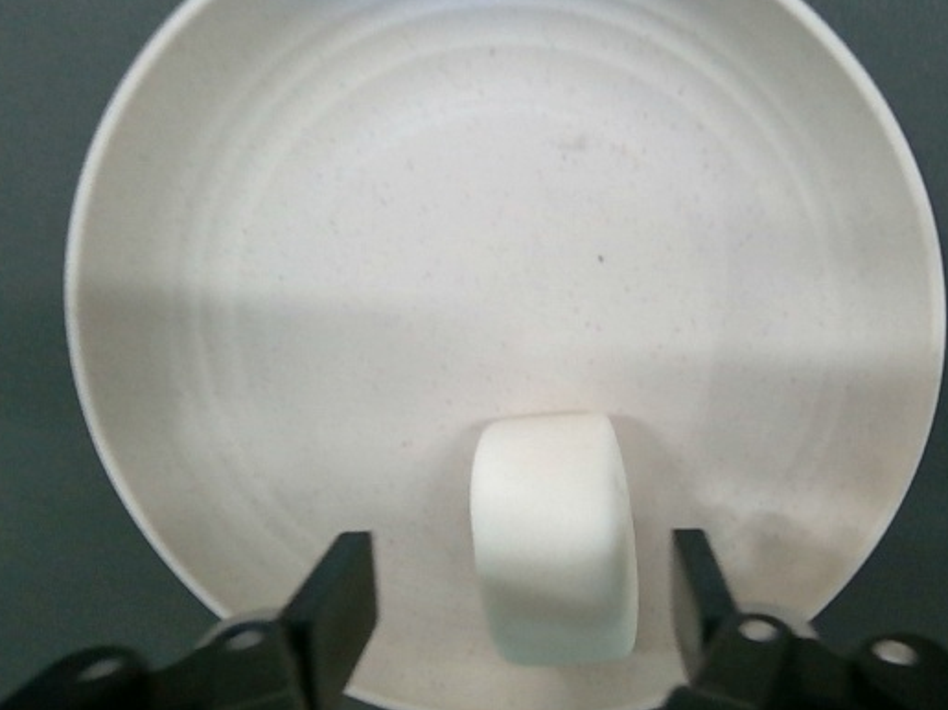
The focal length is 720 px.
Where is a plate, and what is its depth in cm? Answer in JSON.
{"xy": [479, 153], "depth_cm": 17.6}
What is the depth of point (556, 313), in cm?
18.6
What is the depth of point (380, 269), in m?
0.18
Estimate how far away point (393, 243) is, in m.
0.18
